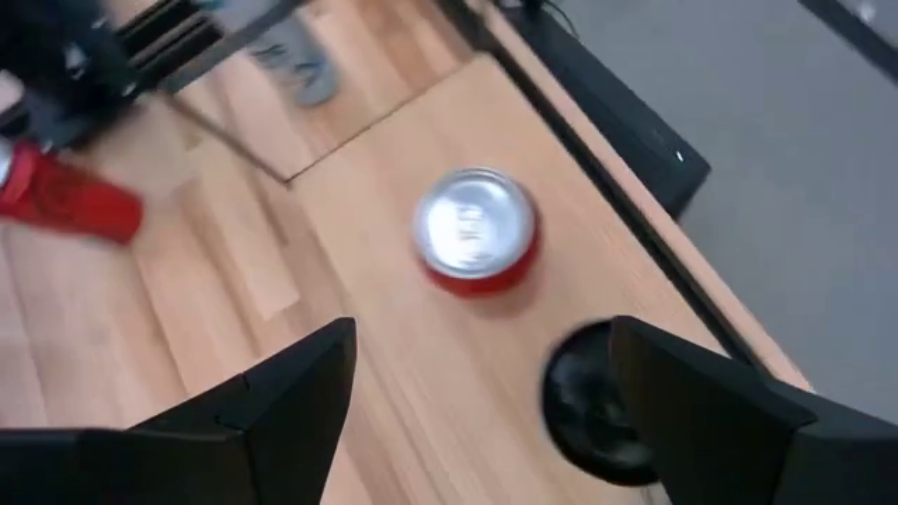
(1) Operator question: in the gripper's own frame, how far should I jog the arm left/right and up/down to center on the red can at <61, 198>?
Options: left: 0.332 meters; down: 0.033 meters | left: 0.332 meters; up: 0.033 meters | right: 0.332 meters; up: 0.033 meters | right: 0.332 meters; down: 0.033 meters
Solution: left: 0.332 meters; down: 0.033 meters
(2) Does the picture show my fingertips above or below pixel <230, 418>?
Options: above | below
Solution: above
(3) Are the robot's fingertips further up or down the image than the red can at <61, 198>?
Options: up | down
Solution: down
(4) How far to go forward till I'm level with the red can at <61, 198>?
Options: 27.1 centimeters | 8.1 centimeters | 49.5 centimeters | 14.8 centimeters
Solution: 27.1 centimeters
